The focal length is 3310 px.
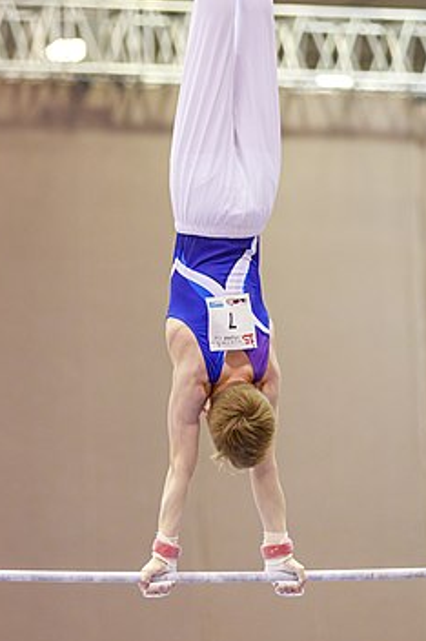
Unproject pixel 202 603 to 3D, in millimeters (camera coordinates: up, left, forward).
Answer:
(-1153, 41, 13515)

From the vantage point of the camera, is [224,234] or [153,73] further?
[153,73]

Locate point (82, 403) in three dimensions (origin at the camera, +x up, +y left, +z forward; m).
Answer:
(-0.34, 0.53, 13.56)

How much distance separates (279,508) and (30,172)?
4.77m

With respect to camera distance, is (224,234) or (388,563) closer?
(224,234)

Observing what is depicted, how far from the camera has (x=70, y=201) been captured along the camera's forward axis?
1368 centimetres

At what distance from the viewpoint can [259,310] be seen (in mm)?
8966

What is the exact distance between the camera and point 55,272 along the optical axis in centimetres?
1361

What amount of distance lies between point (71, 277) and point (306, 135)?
1.30m

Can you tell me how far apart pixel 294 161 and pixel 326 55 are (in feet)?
1.57

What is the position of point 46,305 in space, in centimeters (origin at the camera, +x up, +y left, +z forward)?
(6, 68, 1357)

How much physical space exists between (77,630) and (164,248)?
5.47ft

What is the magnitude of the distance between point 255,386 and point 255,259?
360mm

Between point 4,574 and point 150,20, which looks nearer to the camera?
point 4,574

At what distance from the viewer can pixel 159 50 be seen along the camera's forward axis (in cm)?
1584

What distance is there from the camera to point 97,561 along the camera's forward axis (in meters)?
13.4

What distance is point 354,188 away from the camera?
14282mm

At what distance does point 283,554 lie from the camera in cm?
910

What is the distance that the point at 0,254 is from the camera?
1351 centimetres

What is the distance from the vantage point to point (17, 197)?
44.5 feet

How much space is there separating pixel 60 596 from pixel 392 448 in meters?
1.68
